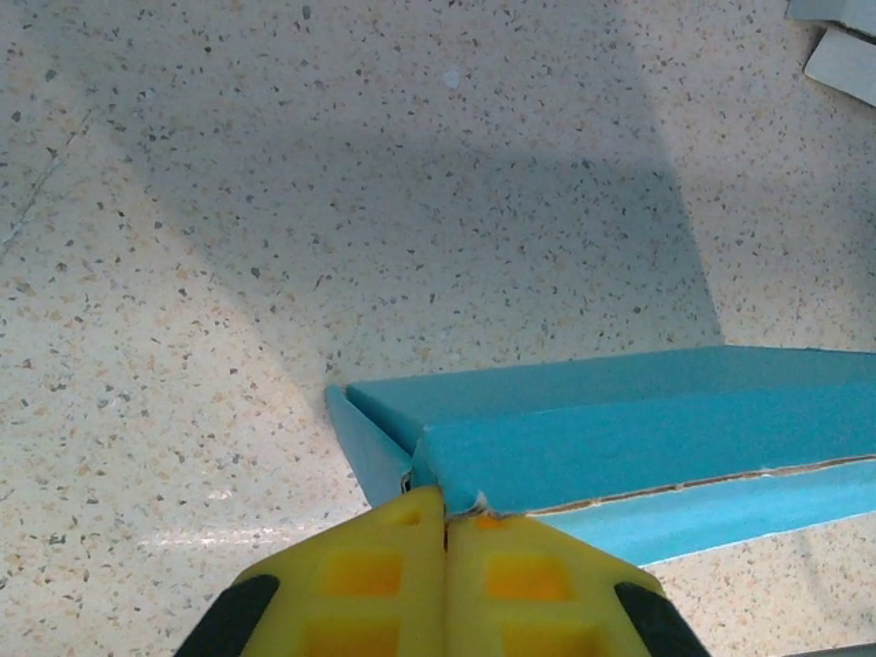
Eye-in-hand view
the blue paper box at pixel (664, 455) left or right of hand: Right
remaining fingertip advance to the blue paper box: 2 centimetres
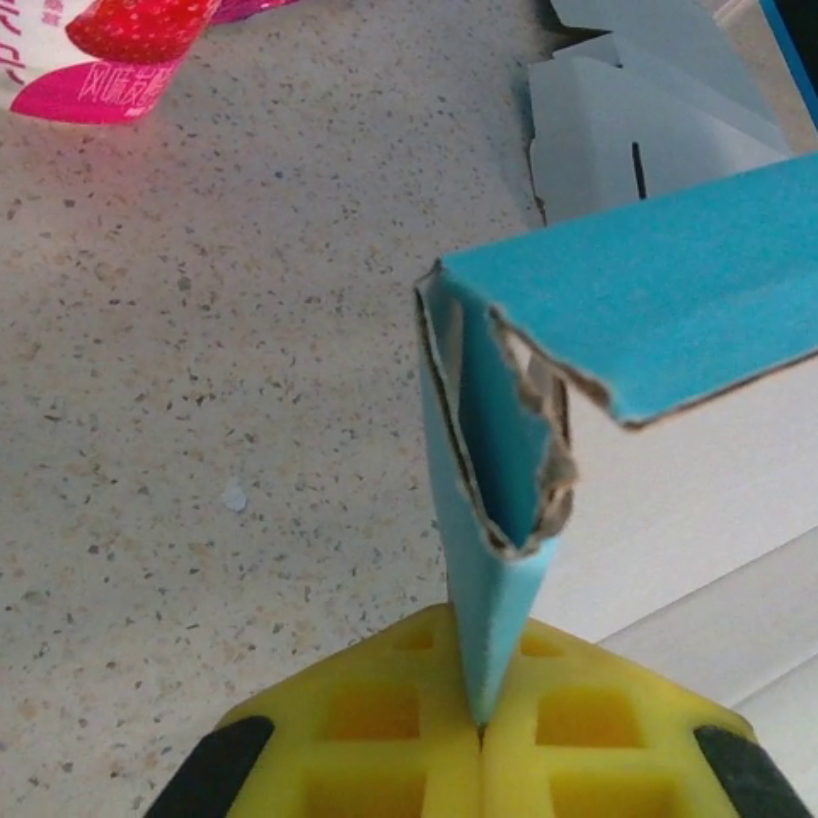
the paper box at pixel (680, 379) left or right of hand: Right
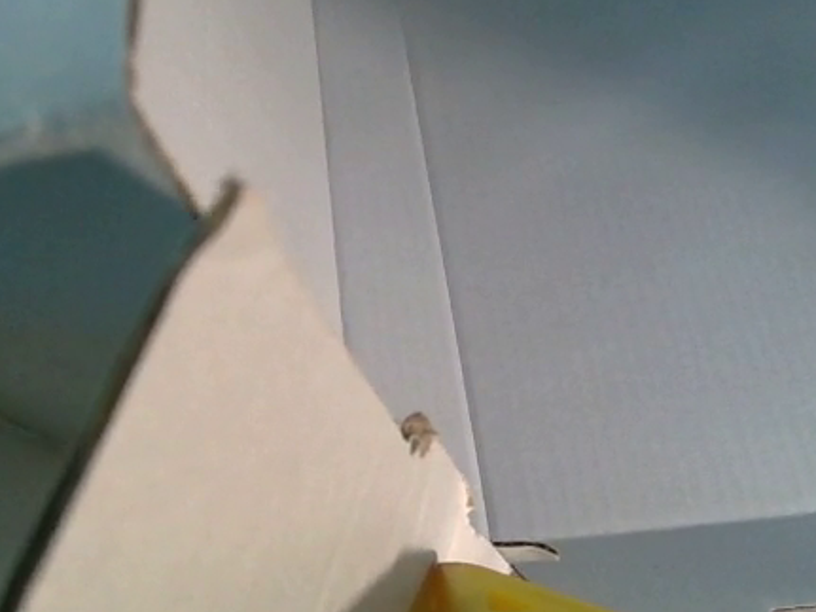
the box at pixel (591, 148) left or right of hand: Right
